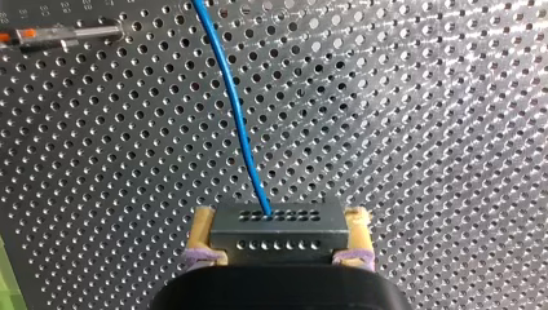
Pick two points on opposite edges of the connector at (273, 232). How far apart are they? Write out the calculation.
Actual size: about 4.0 cm
Endpoints: (208, 237), (346, 228)
Apparent size = sqrt((346 - 208)^2 + (237 - 228)^2) = 138 px
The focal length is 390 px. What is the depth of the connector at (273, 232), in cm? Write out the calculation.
Distance from the camera = focal length * actual size / apparent size = 390 * 4.0 / 138 = 11.3 cm
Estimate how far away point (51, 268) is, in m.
0.453
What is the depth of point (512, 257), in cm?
43.9
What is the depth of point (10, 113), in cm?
38.7
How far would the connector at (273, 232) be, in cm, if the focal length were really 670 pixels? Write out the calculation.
Distance from the camera = focal length * actual size / apparent size = 670 * 4.0 / 138 = 19.4 cm
